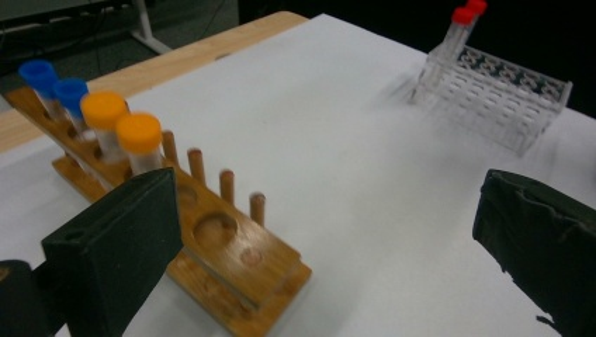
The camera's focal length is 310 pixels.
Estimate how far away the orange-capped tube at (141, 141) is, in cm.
14.4
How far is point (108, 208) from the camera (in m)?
0.065
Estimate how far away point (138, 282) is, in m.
0.070
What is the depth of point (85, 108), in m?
0.158
